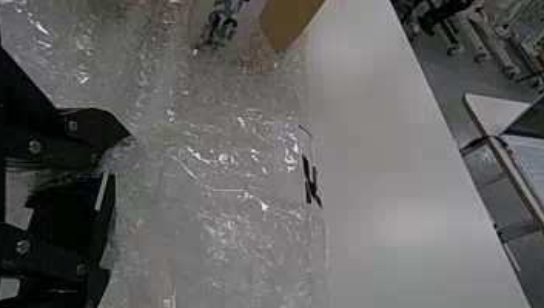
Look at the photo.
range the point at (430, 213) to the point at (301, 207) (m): 0.186
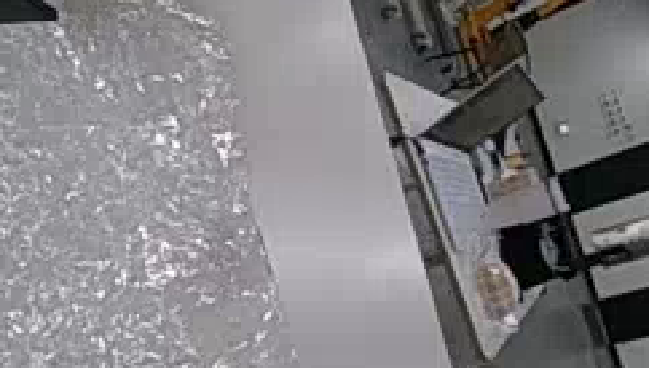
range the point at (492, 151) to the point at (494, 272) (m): 0.663
